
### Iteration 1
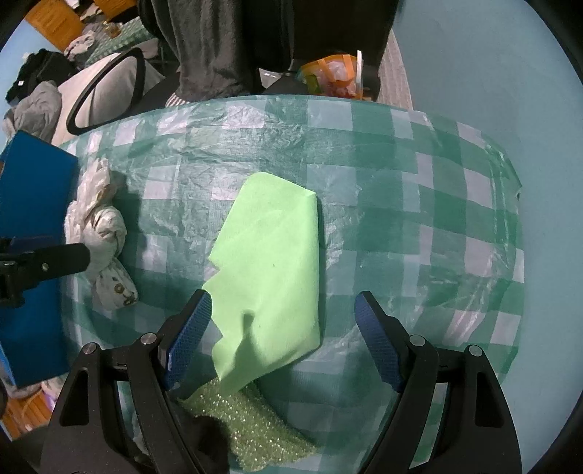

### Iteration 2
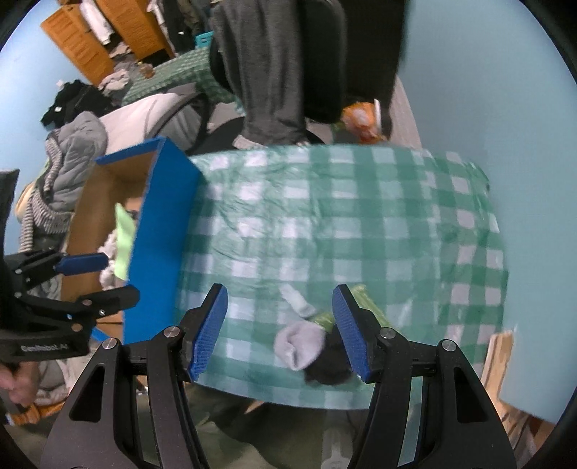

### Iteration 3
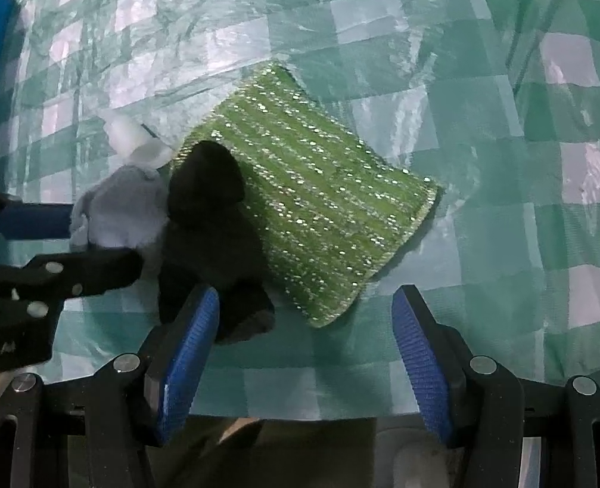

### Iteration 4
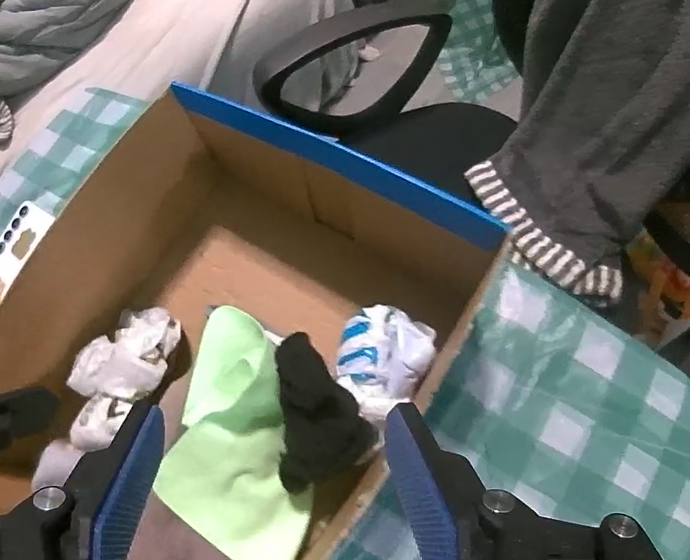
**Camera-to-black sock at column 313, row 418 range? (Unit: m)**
0.205 m.

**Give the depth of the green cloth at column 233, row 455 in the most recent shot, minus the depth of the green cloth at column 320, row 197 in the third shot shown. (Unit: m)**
0.083 m.

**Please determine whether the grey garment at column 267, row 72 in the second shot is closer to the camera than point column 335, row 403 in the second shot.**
No.

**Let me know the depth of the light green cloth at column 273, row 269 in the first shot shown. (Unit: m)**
0.138 m.

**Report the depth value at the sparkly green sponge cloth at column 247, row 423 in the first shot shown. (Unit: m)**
0.125 m.

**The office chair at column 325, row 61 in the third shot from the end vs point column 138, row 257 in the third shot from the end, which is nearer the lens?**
Point column 138, row 257 in the third shot from the end.

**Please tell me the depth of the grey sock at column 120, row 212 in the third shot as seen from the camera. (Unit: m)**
0.140 m.

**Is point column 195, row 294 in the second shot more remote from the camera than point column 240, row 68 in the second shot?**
No.

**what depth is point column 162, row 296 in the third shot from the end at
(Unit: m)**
0.278 m.

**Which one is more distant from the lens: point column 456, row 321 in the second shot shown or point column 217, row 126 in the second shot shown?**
Point column 217, row 126 in the second shot shown.

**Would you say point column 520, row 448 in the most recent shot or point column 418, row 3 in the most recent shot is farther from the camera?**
Point column 418, row 3 in the most recent shot.

